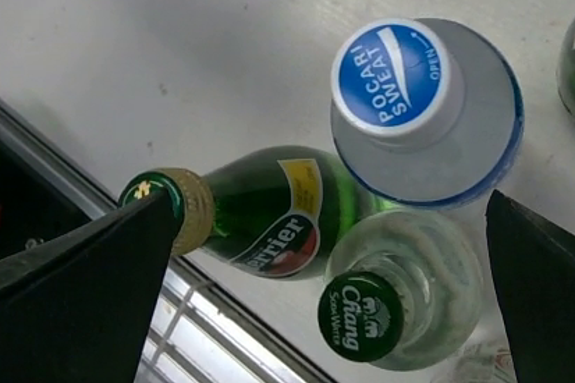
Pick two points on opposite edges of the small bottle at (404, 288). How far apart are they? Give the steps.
Physical size: about 6.6 cm
Edges: (327, 270), (482, 308)
Size in pixels = sqrt((482 - 327)^2 + (308 - 270)^2) = 160 px
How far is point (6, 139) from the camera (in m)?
0.421
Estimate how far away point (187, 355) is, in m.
0.361
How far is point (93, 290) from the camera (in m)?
0.105
